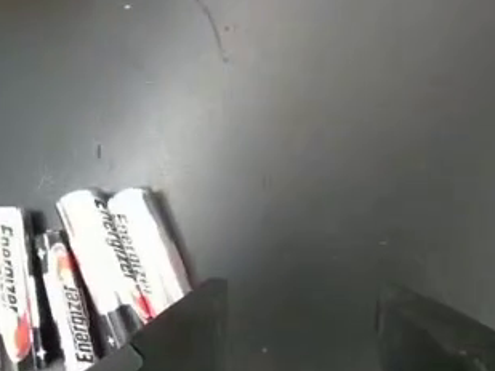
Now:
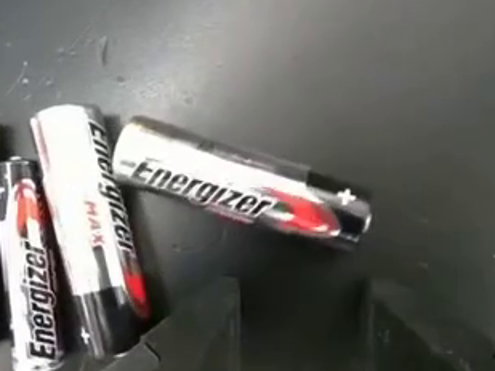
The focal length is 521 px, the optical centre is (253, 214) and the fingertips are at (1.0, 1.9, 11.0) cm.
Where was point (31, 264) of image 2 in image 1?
[69, 300]
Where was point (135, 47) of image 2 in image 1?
[118, 144]
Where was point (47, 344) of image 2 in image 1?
[87, 353]
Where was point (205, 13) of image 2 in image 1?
[163, 116]
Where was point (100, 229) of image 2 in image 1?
[110, 268]
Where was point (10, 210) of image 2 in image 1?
[50, 265]
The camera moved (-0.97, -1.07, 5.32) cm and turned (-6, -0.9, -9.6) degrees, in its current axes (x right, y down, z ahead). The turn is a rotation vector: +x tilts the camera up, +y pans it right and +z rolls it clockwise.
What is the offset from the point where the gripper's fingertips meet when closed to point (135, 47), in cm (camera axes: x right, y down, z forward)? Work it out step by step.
Match in image 1: (118, 144)
Lens distortion: small
Corrected for the turn = (118, 144) rotated by (6, 0.9, 9.6) degrees = (142, 67)
Shift in y = 67 - 47 = 20 px
Pixels from centre = 67 - 214 = -147 px
Depth = (focal length * move down - pixels from centre * move ahead) / shift = (521 * (-1.07) - (-147) * 5.32) / 20 = (-557.47 - (-782.04)) / 20 = 224.57 / 20 = 11.2 cm
Right of the camera = (x - centre x) * depth / focal length = (135 - 253) * 11.2 / 521 = -2.5 cm
Down from the camera = (y - centre y) * depth / focal length = (47 - 214) * 11.2 / 521 = -3.6 cm
Offset = (right, down, depth) - fingertips = (-2.5, -3.6, 11.2) - (1.0, 1.9, 11.0) = (-3.5, -5.5, 0.2) cm
Between the fingers? no
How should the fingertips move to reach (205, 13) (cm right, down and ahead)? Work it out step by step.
Match in image 1: (163, 116)
Lens distortion: small
Corrected for the turn = (163, 116) rotated by (6, 0.9, 9.6) degrees = (192, 45)
Shift in y = 45 - 13 = 32 px
Pixels from centre = 45 - 214 = -169 px
Depth = (focal length * move down - pixels from centre * move ahead) / shift = (521 * (-1.07) - (-169) * 5.32) / 32 = (-557.47 - (-899.08)) / 32 = 341.61 / 32 = 10.7 cm
Right of the camera = (x - centre x) * depth / focal length = (205 - 253) * 10.7 / 521 = -1.0 cm
Down from the camera = (y - centre y) * depth / focal length = (13 - 214) * 10.7 / 521 = -4.1 cm
Offset = (right, down, depth) - fingertips = (-1.0, -4.1, 10.7) - (1.0, 1.9, 11.0) = (-2.0, -6.0, -0.3) cm
Between the fingers? no
